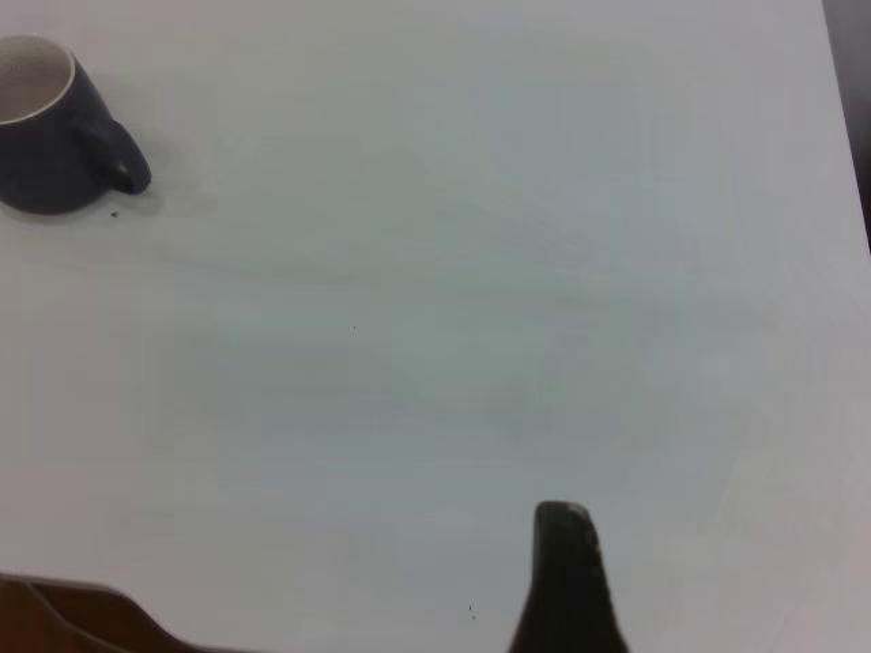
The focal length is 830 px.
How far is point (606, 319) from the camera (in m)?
0.53
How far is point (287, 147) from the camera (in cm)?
59.8
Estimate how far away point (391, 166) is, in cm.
59.0
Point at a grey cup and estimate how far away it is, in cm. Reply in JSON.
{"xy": [40, 128], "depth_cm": 50.2}
